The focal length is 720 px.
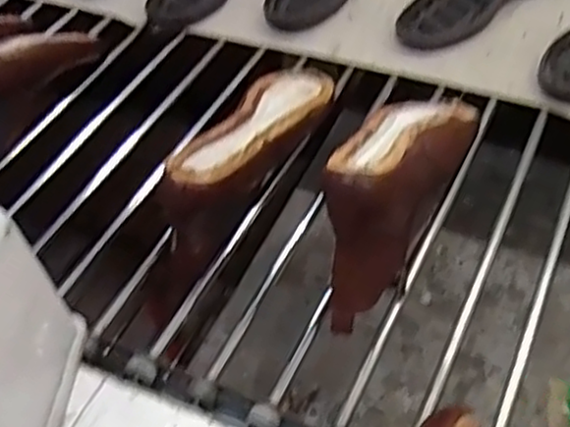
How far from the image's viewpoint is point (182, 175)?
652 mm

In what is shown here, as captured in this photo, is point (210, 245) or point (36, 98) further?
point (36, 98)

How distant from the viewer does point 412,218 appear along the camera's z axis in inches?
25.83

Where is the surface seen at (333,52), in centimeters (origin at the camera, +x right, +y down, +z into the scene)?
(6.1, -20.0, 88.5)

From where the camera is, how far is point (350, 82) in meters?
0.859

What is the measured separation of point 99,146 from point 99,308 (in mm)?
228

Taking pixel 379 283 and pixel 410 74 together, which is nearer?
pixel 379 283

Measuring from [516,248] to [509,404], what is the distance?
0.331 m

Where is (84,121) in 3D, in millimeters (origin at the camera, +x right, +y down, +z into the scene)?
(-235, -110, 863)

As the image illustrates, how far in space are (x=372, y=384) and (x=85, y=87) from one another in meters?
0.494

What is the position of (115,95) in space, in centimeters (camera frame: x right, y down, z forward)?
(-20.4, -14.4, 88.4)

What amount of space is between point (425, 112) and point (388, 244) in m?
0.156

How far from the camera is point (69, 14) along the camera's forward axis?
1022 mm

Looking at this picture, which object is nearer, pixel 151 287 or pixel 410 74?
pixel 151 287

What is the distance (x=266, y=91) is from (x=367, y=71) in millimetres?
162

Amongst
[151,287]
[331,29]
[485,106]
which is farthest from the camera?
[331,29]

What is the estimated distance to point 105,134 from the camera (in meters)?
0.840

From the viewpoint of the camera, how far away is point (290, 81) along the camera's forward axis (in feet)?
2.576

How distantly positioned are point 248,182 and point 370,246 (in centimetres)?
16.1

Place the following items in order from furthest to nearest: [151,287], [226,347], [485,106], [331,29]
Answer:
[331,29] → [485,106] → [151,287] → [226,347]

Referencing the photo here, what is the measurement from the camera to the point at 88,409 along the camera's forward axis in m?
0.565

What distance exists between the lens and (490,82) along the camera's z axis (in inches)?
32.58

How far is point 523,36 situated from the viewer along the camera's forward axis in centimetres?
86.9
